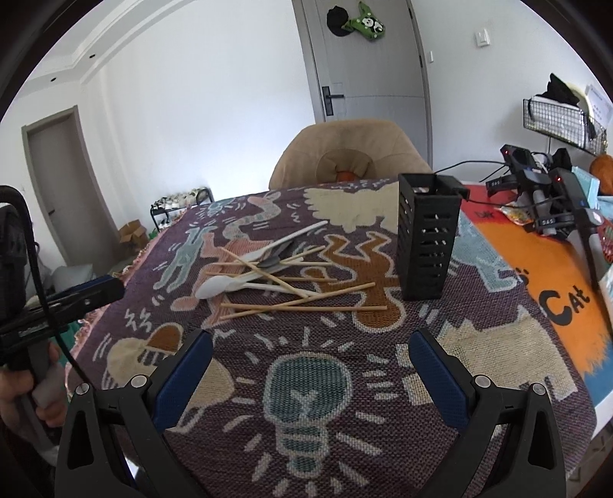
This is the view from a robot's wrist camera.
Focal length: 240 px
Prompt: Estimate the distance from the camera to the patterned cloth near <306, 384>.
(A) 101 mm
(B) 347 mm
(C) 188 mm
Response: C

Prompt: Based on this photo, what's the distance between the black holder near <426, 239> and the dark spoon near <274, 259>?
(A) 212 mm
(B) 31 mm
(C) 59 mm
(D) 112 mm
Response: A

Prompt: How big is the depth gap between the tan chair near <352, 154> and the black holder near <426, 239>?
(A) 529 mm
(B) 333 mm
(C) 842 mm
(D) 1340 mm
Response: A

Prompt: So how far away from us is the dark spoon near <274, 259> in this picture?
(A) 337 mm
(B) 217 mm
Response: A

